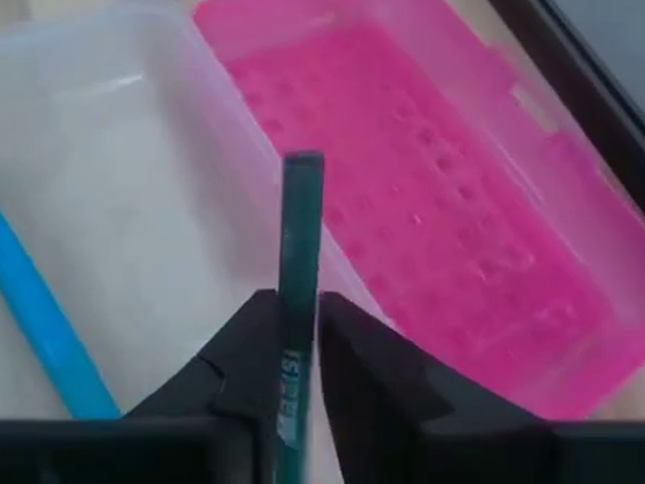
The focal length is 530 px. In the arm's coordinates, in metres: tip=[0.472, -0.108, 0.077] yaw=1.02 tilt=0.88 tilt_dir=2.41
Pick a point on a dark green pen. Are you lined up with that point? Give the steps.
Dark green pen: at (295, 315)
Spot straight below the gripper: (299, 310)
Error right in the picture ≈ -0.004 m
Error up in the picture ≈ -0.005 m
Picture right, in the arm's axes = (cos(yaw), sin(yaw)) = (cos(1.02), sin(1.02)) = (0.523, 0.852)
Picture up, in the arm's axes = (-sin(yaw), cos(yaw)) = (-0.852, 0.523)
Move = error right × picture right + error up × picture up = -0.004 × (0.523, 0.852) + (-0.005) × (-0.852, 0.523) = (0.002, -0.006) m
New position = tip + move = (0.472, -0.108) + (0.002, -0.006) = (0.474, -0.114) m
Distance to move = √(0.002² + (-0.006)²) = 0.006 m
Lined up (within 0.02 m)? 0.006 < 0.02, so yes
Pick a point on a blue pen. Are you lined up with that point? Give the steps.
Blue pen: at (13, 286)
Spot straight below the gripper: (299, 310)
Error right in the picture ≈ -0.075 m
Error up in the picture ≈ 0.029 m
Picture right, in the arm's axes = (cos(yaw), sin(yaw)) = (cos(1.02), sin(1.02)) = (0.523, 0.852)
Picture up, in the arm's axes = (-sin(yaw), cos(yaw)) = (-0.852, 0.523)
Move = error right × picture right + error up × picture up = -0.075 × (0.523, 0.852) + 0.029 × (-0.852, 0.523) = (-0.064, -0.049) m
New position = tip + move = (0.472, -0.108) + (-0.064, -0.049) = (0.408, -0.157) m
Distance to move = √((-0.064)² + (-0.049)²) = 0.081 m
Lined up (within 0.02 m)? 0.081 ≥ 0.02, so no
